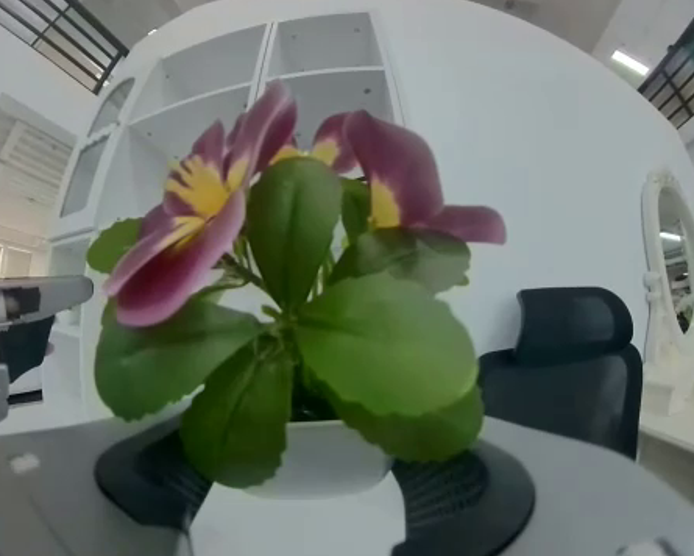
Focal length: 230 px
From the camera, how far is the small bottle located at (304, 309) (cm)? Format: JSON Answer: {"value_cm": null}
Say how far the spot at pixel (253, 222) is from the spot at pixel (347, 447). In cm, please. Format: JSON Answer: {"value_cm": 7.2}
